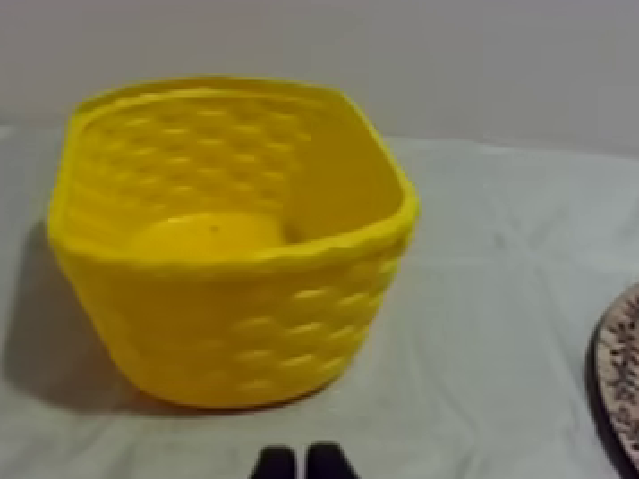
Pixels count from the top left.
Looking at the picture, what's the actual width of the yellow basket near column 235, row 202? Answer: 0.175m
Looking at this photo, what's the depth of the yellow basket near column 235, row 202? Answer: 0.538m
